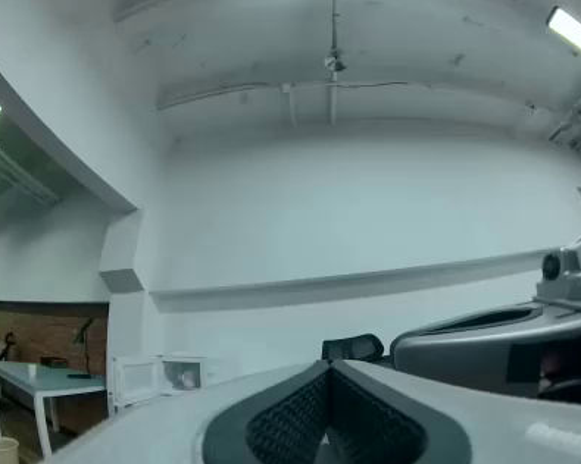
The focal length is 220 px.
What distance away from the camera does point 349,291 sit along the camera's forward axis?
1536 mm

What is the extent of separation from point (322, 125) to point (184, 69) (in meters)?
1.470

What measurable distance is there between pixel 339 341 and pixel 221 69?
97.92 inches

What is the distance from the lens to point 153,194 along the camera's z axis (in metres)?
2.005

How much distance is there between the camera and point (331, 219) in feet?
5.435

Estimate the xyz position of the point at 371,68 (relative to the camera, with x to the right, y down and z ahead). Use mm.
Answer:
(700, -1595, 1790)

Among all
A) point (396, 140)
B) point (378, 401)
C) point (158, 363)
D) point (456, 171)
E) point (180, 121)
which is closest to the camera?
point (378, 401)

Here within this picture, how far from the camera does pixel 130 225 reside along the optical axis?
5.676ft

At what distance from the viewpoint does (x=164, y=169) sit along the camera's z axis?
218.6 cm

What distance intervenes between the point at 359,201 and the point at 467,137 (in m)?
1.634

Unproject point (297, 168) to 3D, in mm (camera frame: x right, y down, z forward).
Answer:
(56, -564, 1940)

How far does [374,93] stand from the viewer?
1921mm

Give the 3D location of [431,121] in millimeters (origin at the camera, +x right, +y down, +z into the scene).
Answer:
(1525, -1304, 2061)

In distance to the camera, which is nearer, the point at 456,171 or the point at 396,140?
the point at 456,171

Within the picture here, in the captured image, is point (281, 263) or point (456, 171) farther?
point (456, 171)

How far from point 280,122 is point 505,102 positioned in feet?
8.412

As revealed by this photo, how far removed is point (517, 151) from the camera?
1.751 meters

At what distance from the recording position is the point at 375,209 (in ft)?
5.402

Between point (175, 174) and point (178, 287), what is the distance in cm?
116.4

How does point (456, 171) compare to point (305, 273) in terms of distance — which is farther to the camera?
point (456, 171)

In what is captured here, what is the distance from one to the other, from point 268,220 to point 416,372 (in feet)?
5.464

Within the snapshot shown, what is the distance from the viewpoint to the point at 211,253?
5.540 ft

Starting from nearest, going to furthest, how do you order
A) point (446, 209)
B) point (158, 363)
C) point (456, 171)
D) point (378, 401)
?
point (378, 401) < point (158, 363) < point (446, 209) < point (456, 171)
